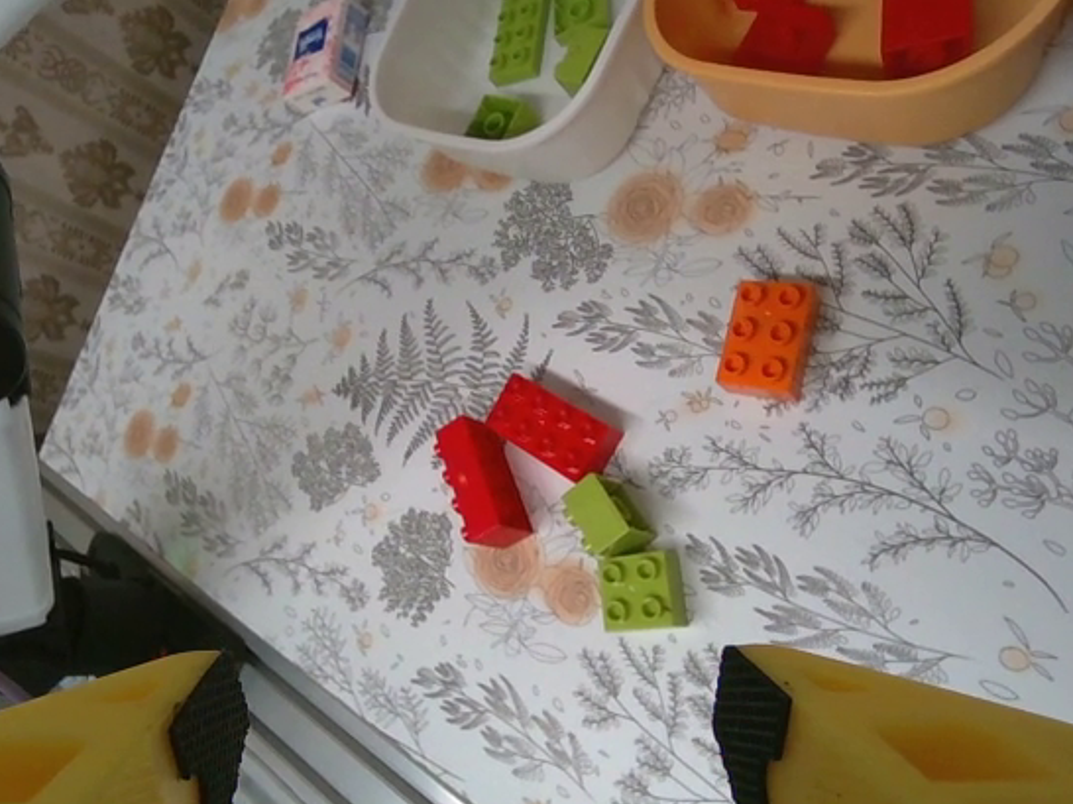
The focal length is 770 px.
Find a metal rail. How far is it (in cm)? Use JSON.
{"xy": [331, 787], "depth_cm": 41.6}
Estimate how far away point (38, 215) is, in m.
0.704
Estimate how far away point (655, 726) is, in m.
0.328
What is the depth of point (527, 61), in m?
0.453
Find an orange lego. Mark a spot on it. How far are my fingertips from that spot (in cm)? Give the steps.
Where the fingertips would meet: at (481, 684), depth ≈ 9.3 cm
Orange lego: at (771, 335), depth ≈ 32.1 cm
Ahead = object depth - fingertip depth = 32.1 - 9.3 = 22.8 cm
Right of the fingertips ≈ 12.4 cm
Down from the fingertips ≈ -6.0 cm
Distance = √(ahead² + right² + down²) = √(22.8² + 12.4² + (-6.0)²) = 26.6 cm
